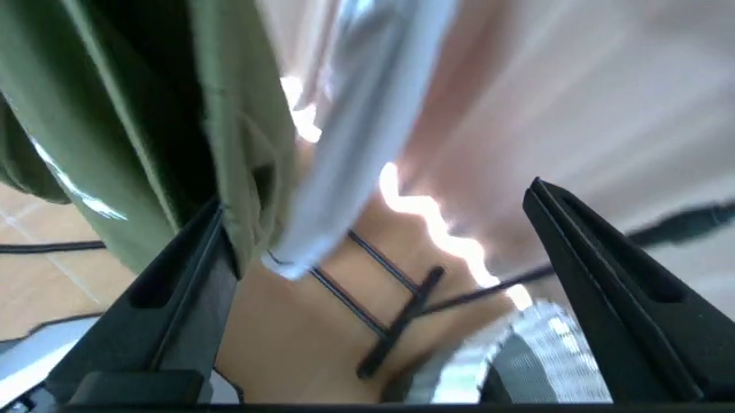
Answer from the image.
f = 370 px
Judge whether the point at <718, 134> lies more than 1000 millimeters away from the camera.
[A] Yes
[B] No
B
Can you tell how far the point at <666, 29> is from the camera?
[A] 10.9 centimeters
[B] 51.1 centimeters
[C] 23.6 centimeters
B
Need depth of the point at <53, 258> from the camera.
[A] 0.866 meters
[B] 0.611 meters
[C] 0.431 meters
A
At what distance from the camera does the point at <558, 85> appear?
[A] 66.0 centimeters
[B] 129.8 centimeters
A
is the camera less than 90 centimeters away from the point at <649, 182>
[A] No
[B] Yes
B
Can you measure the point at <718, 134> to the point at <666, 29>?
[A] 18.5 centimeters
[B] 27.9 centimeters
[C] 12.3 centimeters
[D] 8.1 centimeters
A
